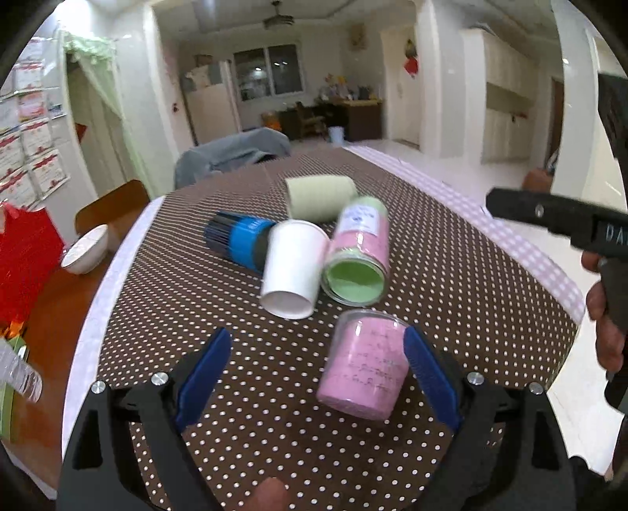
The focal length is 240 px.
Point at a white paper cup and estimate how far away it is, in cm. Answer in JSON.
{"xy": [297, 243], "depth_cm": 24.6}
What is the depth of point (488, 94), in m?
2.035
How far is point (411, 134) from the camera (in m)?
3.322
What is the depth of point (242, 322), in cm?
25.0
